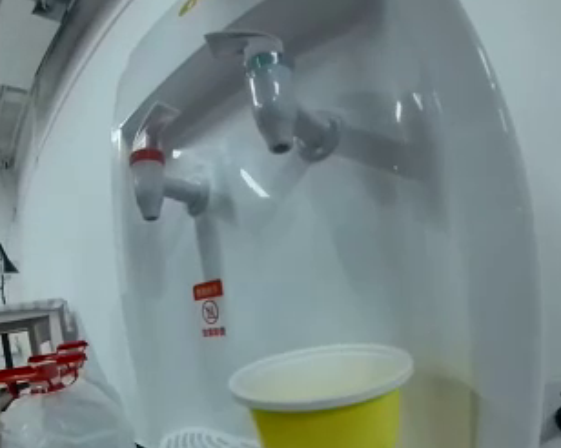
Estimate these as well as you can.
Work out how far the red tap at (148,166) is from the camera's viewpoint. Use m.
0.184 meters
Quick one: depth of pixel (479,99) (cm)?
9.0 centimeters
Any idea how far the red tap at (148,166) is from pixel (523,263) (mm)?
207 millimeters
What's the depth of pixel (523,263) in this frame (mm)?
70 millimeters
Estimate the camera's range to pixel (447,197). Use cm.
10.2 centimeters
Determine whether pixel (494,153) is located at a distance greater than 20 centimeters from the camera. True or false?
false
